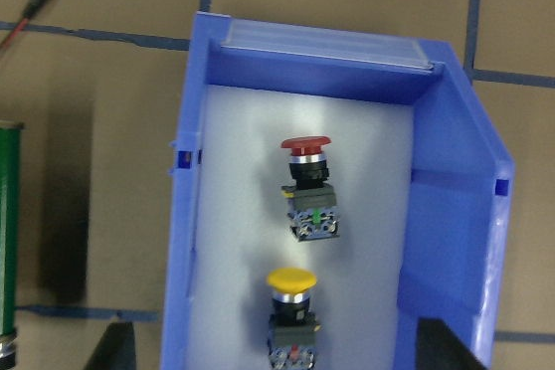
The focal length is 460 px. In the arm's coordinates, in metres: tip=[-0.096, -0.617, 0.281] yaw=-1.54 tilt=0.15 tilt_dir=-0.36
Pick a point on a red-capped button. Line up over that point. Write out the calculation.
Red-capped button: pixel (308, 185)
Going straight down, the gripper lands at: (238, 237)
Gap right in the picture ~ 0.055 m
Gap up in the picture ~ 0.045 m
Picture right, in the arm's axes = (cos(yaw), sin(yaw)) = (cos(-1.54), sin(-1.54)) = (0.031, -1.000)
Picture up, in the arm's axes = (-sin(yaw), cos(yaw)) = (1.000, 0.031)
Move = gap right * picture right + gap up * picture up = 0.055 * (0.031, -1.000) + 0.045 * (1.000, 0.031) = (0.047, -0.054) m
Target = tip + move = (-0.096, -0.617) + (0.047, -0.054) = (-0.049, -0.671) m
Distance to move = sqrt(0.047**2 + (-0.054)**2) = 0.072 m
Lined up already (within 0.02 m)? 0.072 >= 0.02, so no
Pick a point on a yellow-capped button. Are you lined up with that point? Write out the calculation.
Yellow-capped button: pixel (294, 318)
Going straight down, the gripper lands at: (238, 237)
Gap right in the picture ~ 0.043 m
Gap up in the picture ~ -0.063 m
Picture right, in the arm's axes = (cos(yaw), sin(yaw)) = (cos(-1.54), sin(-1.54)) = (0.031, -1.000)
Picture up, in the arm's axes = (-sin(yaw), cos(yaw)) = (1.000, 0.031)
Move = gap right * picture right + gap up * picture up = 0.043 * (0.031, -1.000) + (-0.063) * (1.000, 0.031) = (-0.062, -0.045) m
Target = tip + move = (-0.096, -0.617) + (-0.062, -0.045) = (-0.158, -0.662) m
Distance to move = sqrt((-0.062)**2 + (-0.045)**2) = 0.077 m
Lined up (within 0.02 m)? 0.077 >= 0.02, so no
